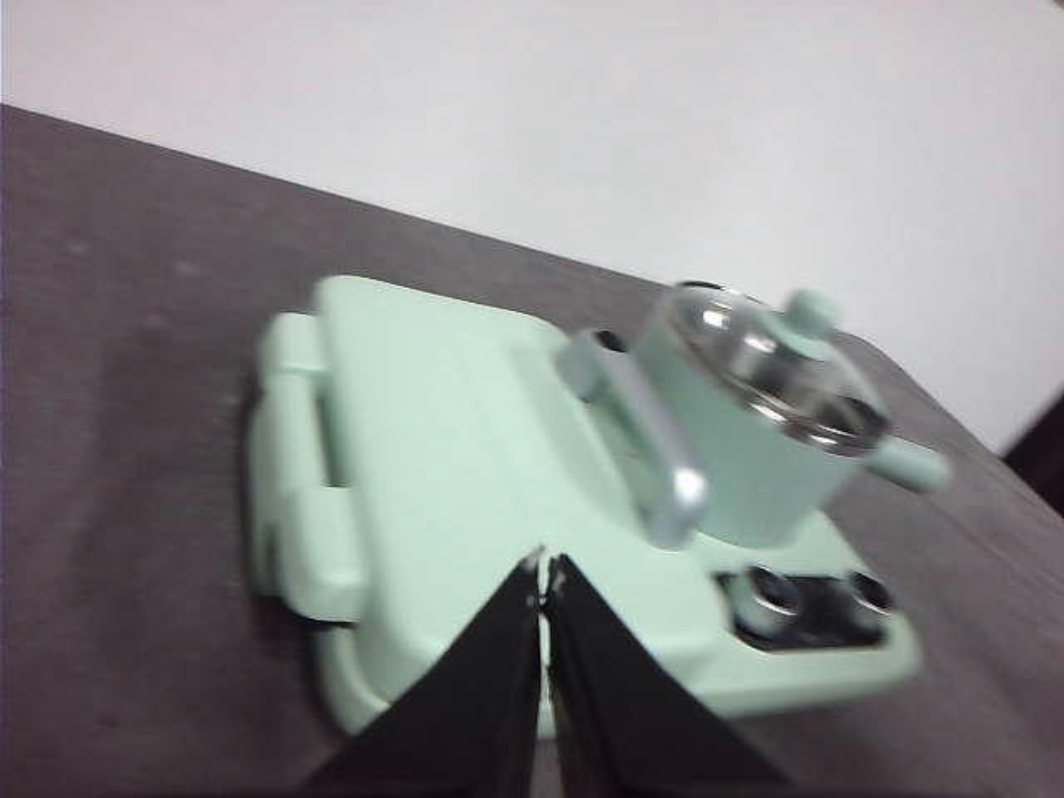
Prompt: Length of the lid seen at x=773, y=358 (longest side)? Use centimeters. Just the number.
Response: 14.7

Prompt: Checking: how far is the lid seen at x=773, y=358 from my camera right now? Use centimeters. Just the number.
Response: 44.1

